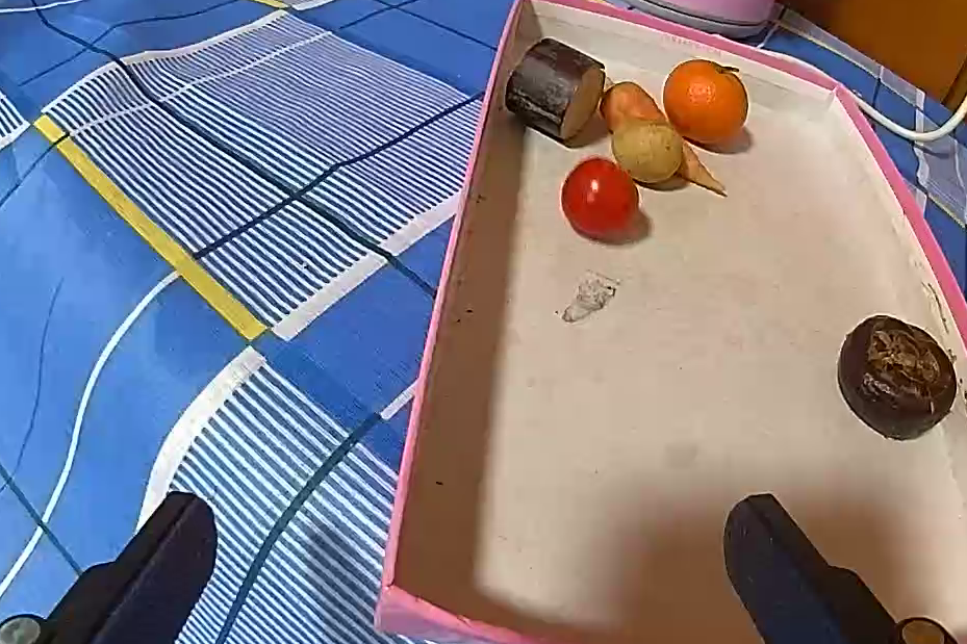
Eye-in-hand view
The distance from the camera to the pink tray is sixteen centimetres.
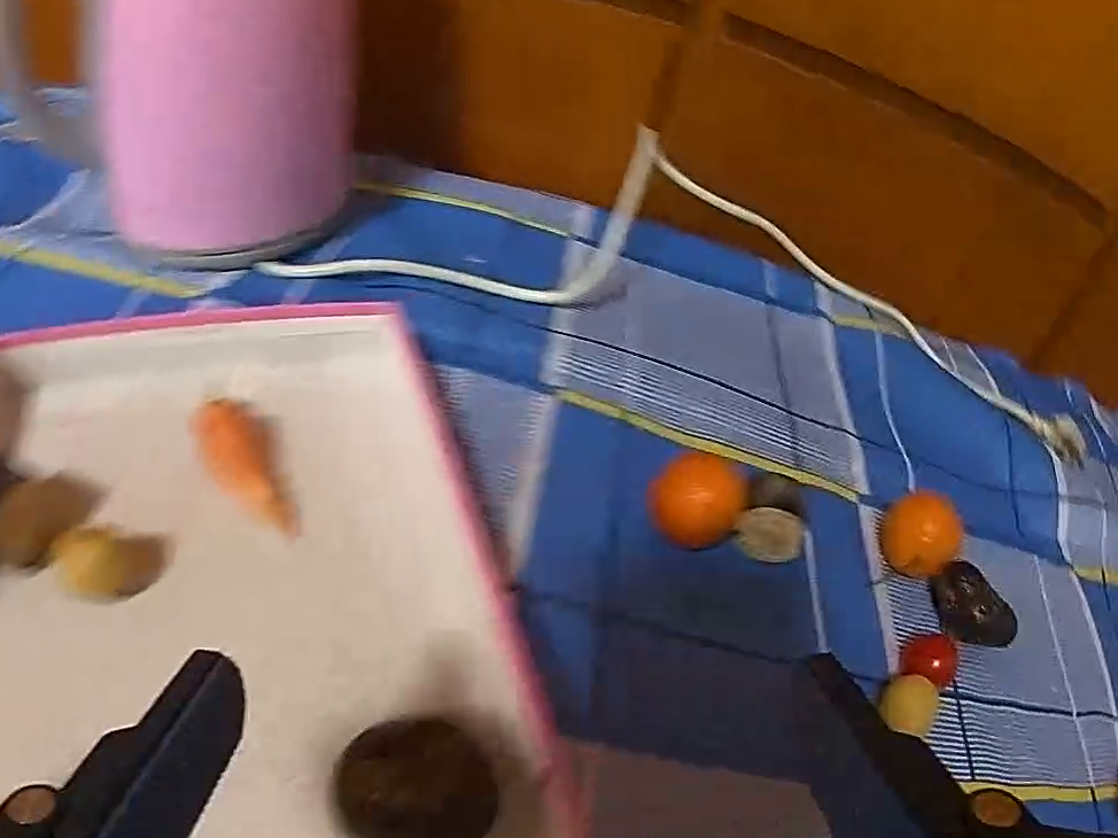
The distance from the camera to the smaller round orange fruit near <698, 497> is twenty-six centimetres.
